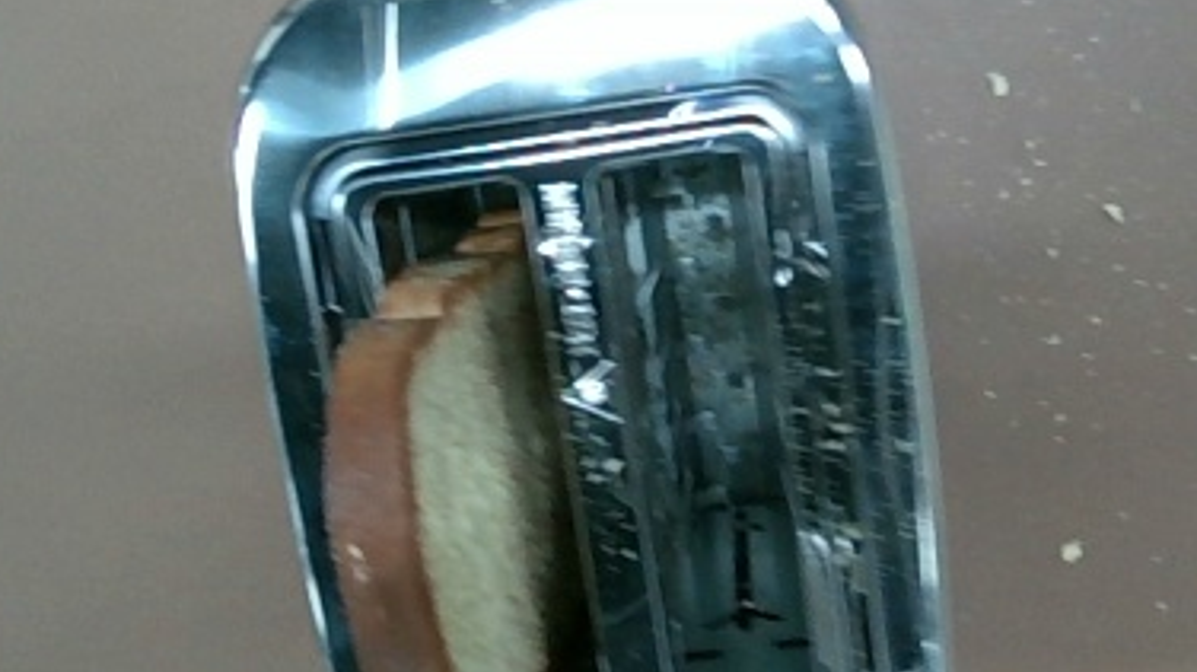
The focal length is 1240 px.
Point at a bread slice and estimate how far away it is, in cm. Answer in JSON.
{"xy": [444, 441], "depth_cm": 25.9}
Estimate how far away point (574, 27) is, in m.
0.27
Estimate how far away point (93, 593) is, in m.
0.48
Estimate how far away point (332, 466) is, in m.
0.24
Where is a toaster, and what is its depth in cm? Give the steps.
Location: (635, 81)
Endpoints: (277, 417), (918, 328)
Span in pixels = √((918 − 277)² + (417 − 328)²) = 647 px
Real span ≈ 15.3 cm
Depth = focal length × real span ÷ span in pixels = 1240 × 15.3 ÷ 647 = 29.3 cm
